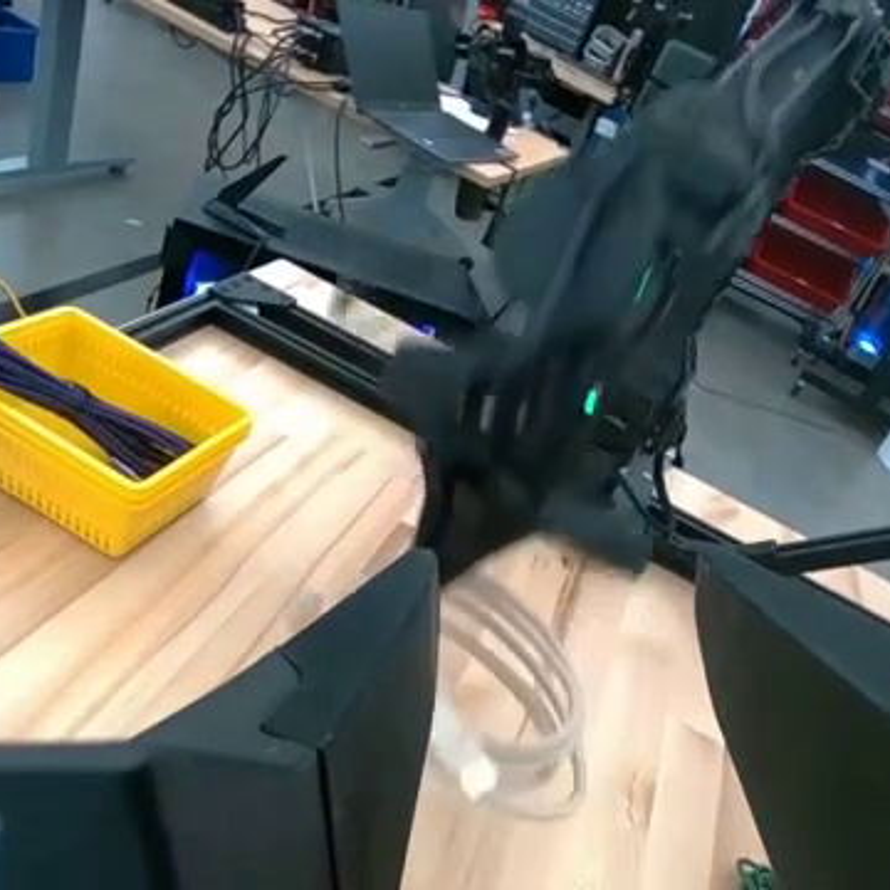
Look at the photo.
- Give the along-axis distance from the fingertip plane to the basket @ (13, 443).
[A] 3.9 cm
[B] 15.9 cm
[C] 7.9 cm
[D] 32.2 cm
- D
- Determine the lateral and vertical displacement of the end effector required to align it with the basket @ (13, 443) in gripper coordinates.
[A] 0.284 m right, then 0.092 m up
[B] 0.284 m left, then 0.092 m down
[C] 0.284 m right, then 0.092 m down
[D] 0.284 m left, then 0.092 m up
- B
